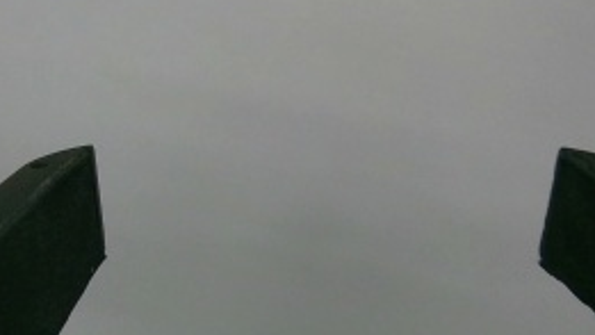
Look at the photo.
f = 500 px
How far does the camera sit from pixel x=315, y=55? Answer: Approximately 24.0 cm
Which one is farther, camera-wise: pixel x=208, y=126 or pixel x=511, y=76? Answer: Pixel x=511, y=76
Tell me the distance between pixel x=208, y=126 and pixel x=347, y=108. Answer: Approximately 6.3 cm
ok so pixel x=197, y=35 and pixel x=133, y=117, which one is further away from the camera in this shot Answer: Pixel x=197, y=35
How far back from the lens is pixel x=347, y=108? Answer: Approximately 22.3 cm
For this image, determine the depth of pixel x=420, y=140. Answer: Approximately 21.9 cm
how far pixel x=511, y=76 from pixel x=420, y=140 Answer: Approximately 7.3 cm
